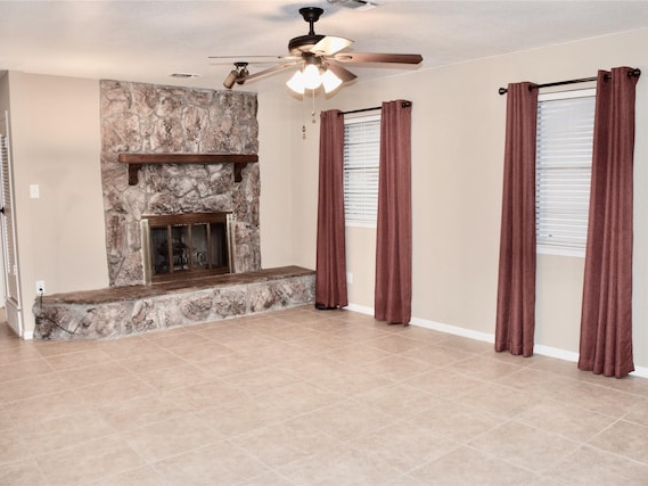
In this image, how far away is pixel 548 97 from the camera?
4.50 meters

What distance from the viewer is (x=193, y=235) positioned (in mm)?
6559

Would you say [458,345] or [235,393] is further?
[458,345]

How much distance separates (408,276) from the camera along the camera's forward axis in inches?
221

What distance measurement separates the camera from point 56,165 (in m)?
5.60

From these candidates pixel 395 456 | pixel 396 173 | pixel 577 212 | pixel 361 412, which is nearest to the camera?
pixel 395 456

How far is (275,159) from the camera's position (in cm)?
701

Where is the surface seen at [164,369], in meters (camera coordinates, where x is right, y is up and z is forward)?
(-1.21, -0.96, 4.51)

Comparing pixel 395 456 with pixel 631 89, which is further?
pixel 631 89

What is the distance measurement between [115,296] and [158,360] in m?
1.09

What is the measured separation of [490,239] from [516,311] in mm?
668

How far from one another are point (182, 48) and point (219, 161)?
205 centimetres

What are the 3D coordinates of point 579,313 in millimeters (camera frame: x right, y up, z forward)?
(1928, -534, 4428)

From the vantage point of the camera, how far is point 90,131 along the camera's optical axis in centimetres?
577

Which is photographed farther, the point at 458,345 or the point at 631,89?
the point at 458,345

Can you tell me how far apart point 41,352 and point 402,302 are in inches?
126

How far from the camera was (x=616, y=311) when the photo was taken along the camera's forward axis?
4.07 meters

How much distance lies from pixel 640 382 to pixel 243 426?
269 centimetres

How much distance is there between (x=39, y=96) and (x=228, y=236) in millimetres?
2351

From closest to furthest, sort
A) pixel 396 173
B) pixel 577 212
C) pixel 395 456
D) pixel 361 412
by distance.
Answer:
pixel 395 456, pixel 361 412, pixel 577 212, pixel 396 173

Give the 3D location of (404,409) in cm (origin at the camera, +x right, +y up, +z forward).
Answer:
(50, -103, 367)

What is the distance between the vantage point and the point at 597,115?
4081mm

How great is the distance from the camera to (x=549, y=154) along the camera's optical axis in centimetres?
456
